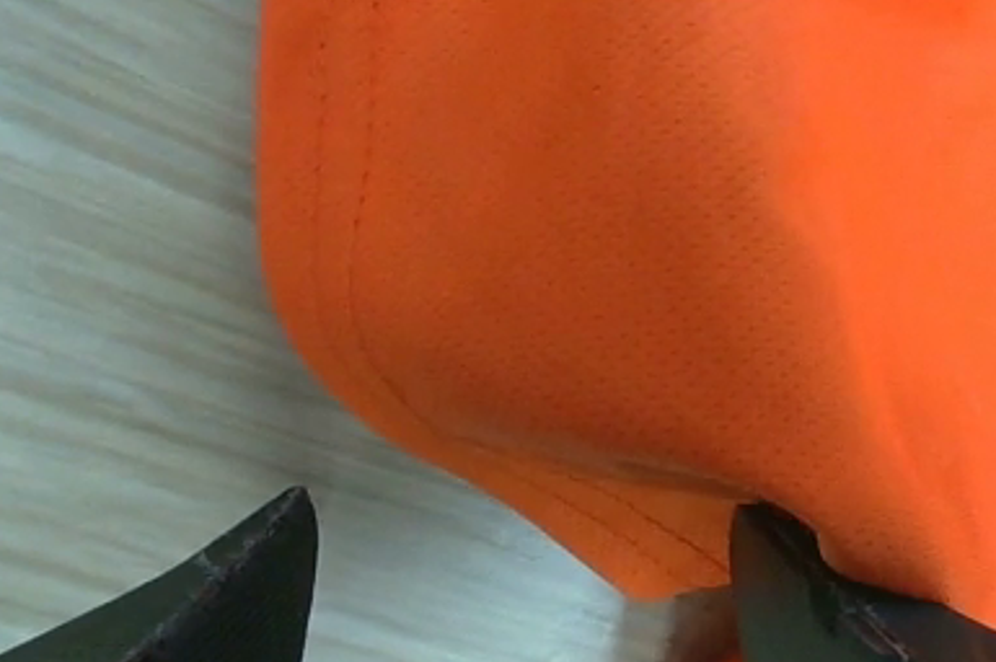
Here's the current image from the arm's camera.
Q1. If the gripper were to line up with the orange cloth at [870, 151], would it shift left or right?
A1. right

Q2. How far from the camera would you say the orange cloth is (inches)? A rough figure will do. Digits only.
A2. 6

